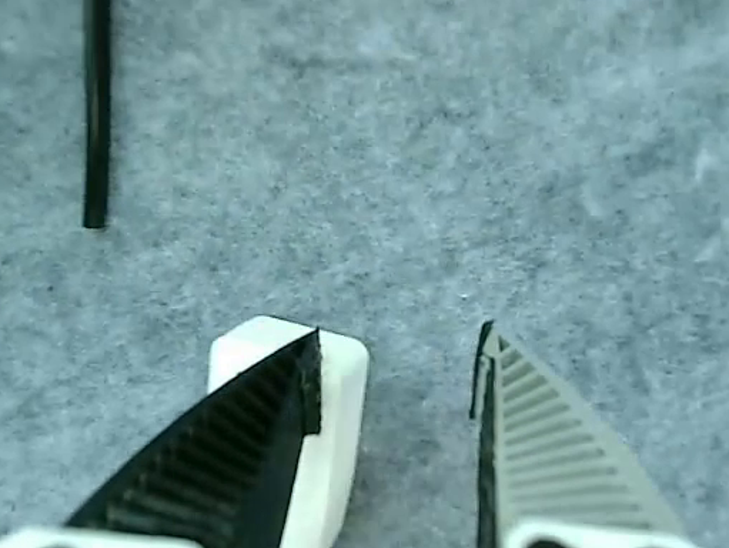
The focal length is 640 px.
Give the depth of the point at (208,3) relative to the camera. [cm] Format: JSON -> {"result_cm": 13.1}
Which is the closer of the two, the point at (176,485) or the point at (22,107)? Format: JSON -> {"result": "point at (176,485)"}
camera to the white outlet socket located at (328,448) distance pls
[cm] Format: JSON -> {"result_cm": 13.4}
